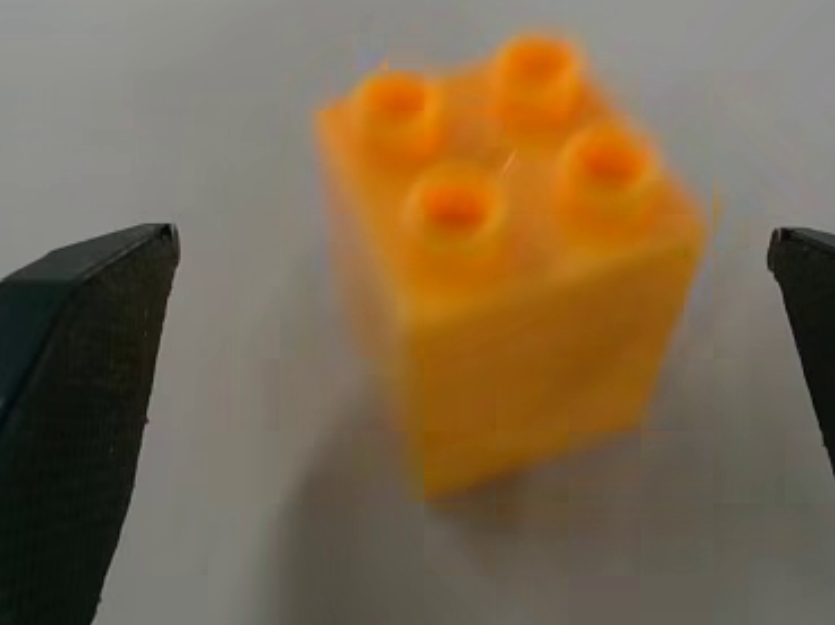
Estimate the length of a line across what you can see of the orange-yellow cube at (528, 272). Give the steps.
Real size ≈ 4.8 cm
Endpoints: (454, 71), (590, 439)
Size in the image = √((590 - 454)² + (439 - 71)²) = 392 px
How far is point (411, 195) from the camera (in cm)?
9.2
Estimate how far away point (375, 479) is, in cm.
10.9
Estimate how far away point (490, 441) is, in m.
0.105
